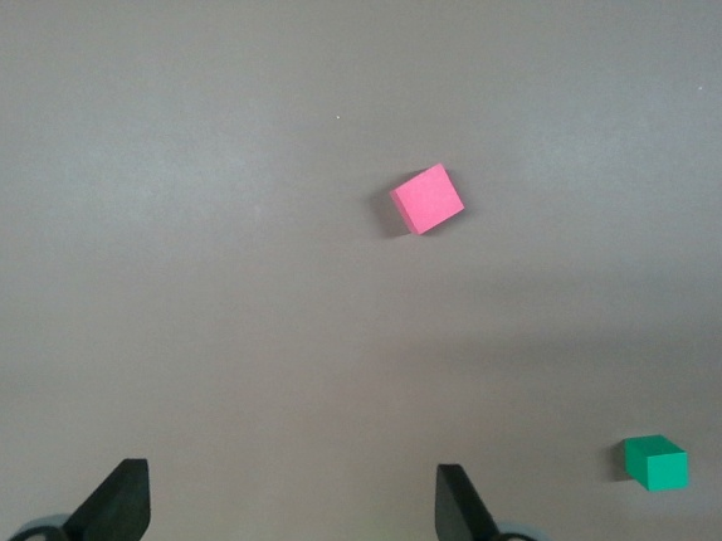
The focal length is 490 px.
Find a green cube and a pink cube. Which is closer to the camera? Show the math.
Green cube: at (657, 462), depth ≈ 61.3 cm
Pink cube: at (428, 198), depth ≈ 55.5 cm
Compare the depths: 55.5 < 61.3
Closer: pink cube
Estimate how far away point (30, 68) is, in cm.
59.7
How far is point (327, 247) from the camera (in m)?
0.626
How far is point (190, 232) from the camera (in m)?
0.628
